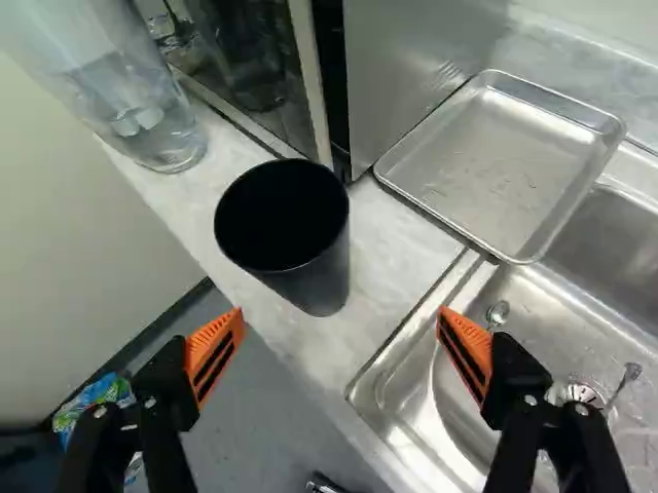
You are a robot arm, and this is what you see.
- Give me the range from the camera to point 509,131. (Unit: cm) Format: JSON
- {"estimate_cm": 39.4}
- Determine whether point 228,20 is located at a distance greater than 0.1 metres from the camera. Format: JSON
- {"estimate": true}
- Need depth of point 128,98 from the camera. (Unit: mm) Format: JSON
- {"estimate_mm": 309}
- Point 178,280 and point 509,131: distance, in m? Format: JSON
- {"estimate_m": 1.260}
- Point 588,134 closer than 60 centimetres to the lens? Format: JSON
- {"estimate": true}
